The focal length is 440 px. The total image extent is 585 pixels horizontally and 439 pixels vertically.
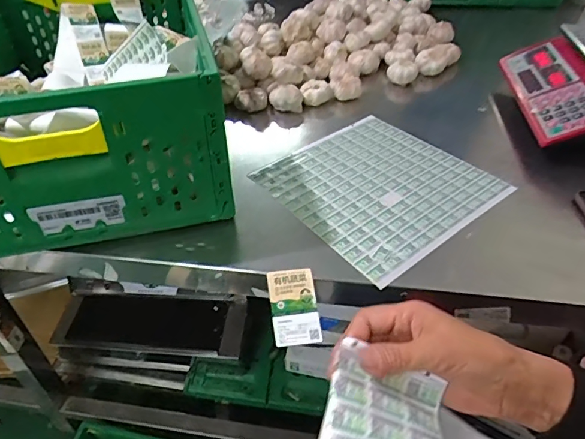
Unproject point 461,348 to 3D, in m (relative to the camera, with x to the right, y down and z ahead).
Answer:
(0.119, 0.091, 0.333)

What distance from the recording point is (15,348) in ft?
2.715

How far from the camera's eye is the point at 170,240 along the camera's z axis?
59.1cm

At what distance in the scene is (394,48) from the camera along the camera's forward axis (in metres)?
0.976

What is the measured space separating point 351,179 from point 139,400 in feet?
2.540

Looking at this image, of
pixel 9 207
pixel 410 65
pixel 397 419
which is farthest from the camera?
pixel 410 65

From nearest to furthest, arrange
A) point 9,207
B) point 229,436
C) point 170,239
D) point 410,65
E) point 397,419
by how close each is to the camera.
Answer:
1. point 397,419
2. point 9,207
3. point 170,239
4. point 410,65
5. point 229,436

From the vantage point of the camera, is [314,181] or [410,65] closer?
[314,181]

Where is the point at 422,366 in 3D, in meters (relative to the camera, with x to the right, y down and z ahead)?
(0.091, 0.105, 0.332)

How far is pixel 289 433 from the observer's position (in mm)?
993

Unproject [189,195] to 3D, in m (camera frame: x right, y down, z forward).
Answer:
(-0.137, -0.032, 0.570)

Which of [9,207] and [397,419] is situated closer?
[397,419]

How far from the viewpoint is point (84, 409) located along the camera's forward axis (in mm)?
1021

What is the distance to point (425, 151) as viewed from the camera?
72.8 centimetres

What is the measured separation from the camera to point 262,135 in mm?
792

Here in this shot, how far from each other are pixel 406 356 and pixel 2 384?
1.099 meters

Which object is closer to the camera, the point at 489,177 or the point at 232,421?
the point at 489,177

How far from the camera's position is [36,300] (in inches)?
45.93

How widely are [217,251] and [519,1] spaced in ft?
3.707

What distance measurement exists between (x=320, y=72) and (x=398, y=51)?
181 millimetres

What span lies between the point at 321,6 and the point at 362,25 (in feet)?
0.389

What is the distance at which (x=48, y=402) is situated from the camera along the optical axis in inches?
39.35

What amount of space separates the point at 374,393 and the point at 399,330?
0.170 feet
